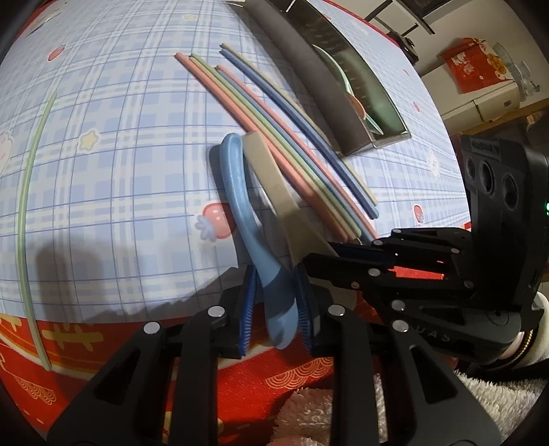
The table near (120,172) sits 10.9 cm from the camera.
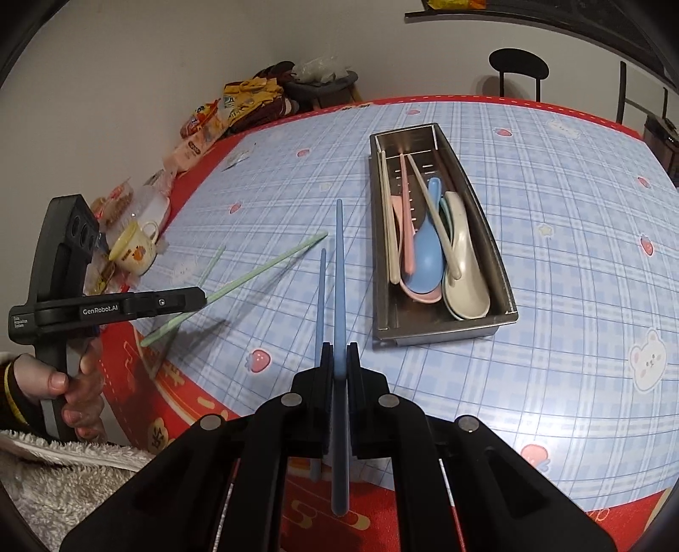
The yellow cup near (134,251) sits 40.0 cm from the camera.
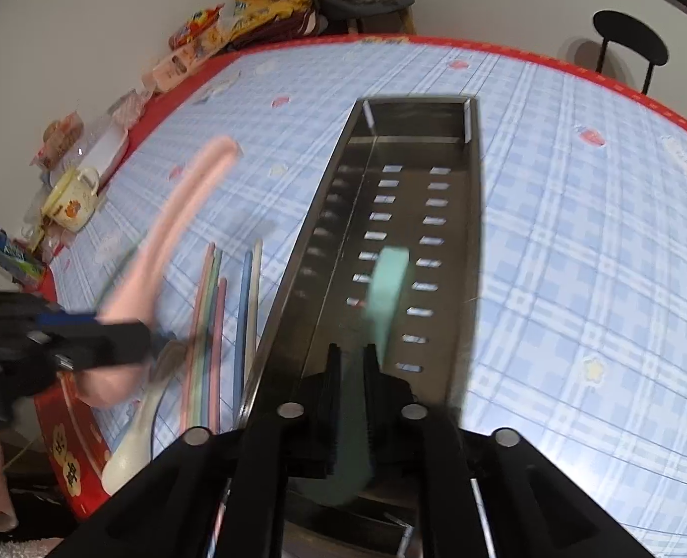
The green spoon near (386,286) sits 18.1 cm from the camera.
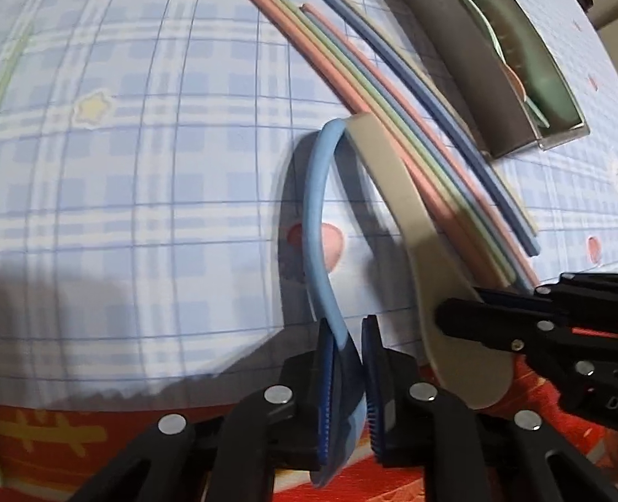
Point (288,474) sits 12.2 cm from the camera.
